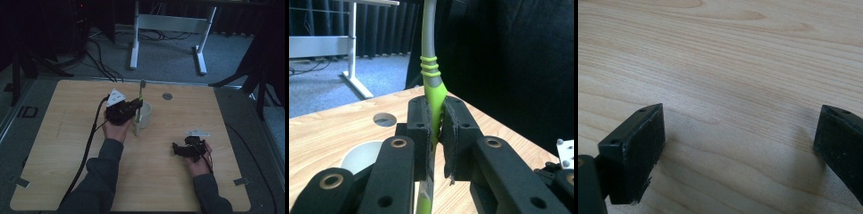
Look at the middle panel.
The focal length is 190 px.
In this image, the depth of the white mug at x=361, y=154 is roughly 20 cm.
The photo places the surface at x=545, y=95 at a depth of 112 cm.
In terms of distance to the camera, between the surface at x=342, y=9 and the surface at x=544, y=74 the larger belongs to the surface at x=342, y=9.
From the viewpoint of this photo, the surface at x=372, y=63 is 217 cm away.
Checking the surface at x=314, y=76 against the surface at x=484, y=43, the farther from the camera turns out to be the surface at x=314, y=76.
